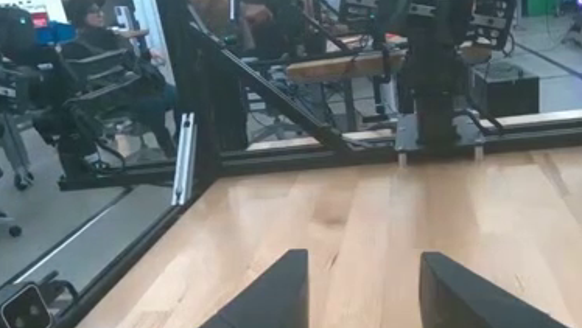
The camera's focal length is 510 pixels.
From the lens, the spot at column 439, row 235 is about fifty-two centimetres away.
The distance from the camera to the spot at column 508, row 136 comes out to seventy-six centimetres.
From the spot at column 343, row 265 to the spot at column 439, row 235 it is eleven centimetres.
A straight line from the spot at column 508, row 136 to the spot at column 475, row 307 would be seventy-four centimetres long.
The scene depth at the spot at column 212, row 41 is eighty centimetres.
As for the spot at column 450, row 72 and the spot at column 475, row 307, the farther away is the spot at column 450, row 72.
